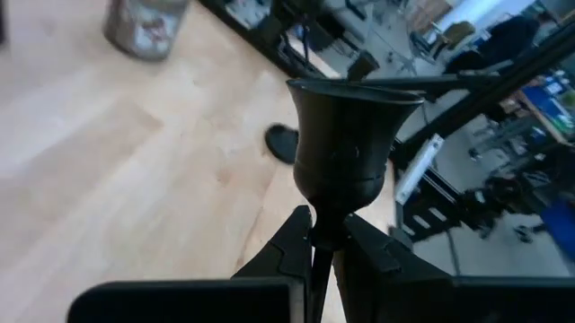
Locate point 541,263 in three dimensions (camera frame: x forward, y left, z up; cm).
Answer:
(338.7, -296.0, -116.5)

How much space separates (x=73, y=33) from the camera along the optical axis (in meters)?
0.312

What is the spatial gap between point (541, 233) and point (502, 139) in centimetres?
180.0

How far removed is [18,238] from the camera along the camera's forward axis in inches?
7.67

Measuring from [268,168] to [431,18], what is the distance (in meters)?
5.235

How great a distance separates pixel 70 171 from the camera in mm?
236

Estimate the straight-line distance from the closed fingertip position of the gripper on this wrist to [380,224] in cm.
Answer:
39.0

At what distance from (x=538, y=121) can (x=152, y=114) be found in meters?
5.452

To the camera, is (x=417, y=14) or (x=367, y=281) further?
(x=417, y=14)

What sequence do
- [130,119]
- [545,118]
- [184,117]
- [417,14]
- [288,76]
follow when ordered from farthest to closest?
1. [417,14]
2. [545,118]
3. [288,76]
4. [184,117]
5. [130,119]

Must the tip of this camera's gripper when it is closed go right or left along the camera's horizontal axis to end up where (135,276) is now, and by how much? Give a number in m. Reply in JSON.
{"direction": "left", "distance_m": 0.130}

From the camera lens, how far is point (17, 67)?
25.7cm

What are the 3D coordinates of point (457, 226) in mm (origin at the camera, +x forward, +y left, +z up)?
(685, -398, -147)

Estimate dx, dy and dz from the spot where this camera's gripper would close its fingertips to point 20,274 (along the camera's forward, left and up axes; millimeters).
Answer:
(76, 184, -52)

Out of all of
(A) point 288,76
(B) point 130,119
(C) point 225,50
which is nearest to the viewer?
(B) point 130,119

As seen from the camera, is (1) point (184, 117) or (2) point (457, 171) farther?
(2) point (457, 171)

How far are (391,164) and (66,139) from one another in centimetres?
54.7

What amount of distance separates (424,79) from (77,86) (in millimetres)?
513

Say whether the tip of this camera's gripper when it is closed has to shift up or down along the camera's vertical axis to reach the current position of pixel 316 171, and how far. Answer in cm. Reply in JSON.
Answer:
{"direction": "up", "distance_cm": 1.7}

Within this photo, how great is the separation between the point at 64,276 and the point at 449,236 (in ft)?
9.713

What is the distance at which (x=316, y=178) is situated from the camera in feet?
0.266

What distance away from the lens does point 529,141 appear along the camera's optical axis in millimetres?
4421

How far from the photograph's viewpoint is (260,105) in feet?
1.464

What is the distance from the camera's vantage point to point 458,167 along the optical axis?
373.3cm

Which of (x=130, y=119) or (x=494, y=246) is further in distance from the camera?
(x=494, y=246)

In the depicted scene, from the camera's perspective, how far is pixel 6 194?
0.204m

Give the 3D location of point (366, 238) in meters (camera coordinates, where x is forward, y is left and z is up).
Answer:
(0.076, -0.020, -0.019)
